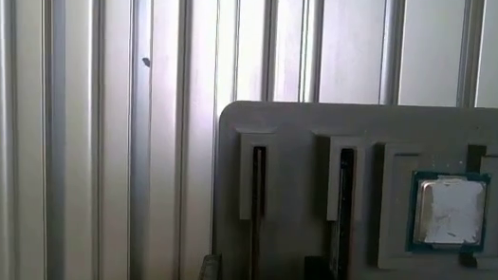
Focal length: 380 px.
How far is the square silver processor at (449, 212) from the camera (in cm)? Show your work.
Actual size ≈ 3.2 cm
Endpoints: (446, 245), (453, 177)
Size in pixels = sqrt((453 - 446)^2 + (245 - 177)^2) = 68 px
Depth = focal length * actual size / size in pixels = 380 * 3.2 / 68 = 17.9 cm
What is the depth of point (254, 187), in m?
0.17
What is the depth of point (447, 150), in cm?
17.4
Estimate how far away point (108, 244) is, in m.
0.18
